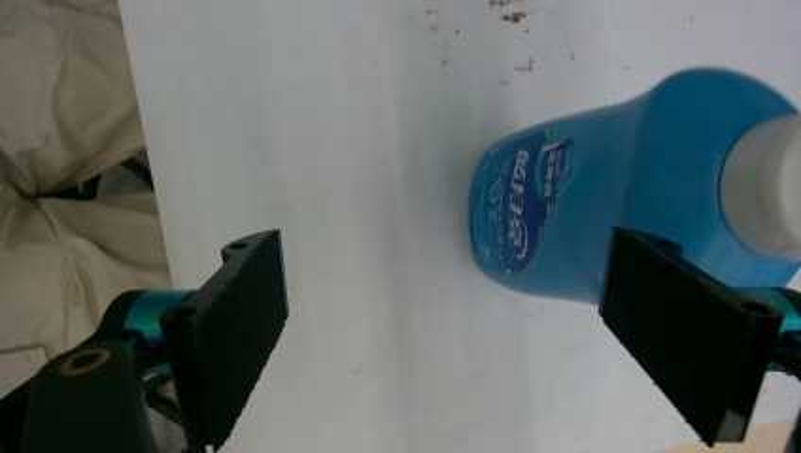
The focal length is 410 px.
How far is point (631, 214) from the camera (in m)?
0.103
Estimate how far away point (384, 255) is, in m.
0.261
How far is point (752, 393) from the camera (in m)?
0.065
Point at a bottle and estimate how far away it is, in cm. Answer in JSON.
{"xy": [671, 165], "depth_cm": 10.4}
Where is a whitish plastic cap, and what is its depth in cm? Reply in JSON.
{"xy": [760, 184], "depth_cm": 8.6}
